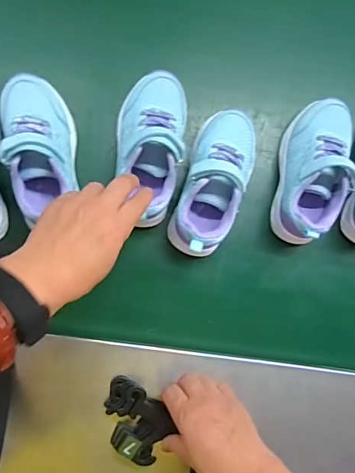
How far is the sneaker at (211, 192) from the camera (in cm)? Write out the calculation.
Edges: (238, 110), (191, 256)
Real span across the line of sight ≈ 16.8 cm
Span in pixels = √((238 - 191)² + (256 - 110)²) = 153 px
Focal length ≈ 430 px
Distance = focal length × real span / span in pixels = 430 × 16.8 / 153 = 47.2 cm
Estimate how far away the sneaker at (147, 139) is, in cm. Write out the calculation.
Edges: (155, 71), (146, 227)
Real span across the line of sight ≈ 16.7 cm
Span in pixels = √((155 - 146)² + (227 - 71)²) = 156 px
Distance = focal length × real span / span in pixels = 430 × 16.7 / 156 = 46.0 cm
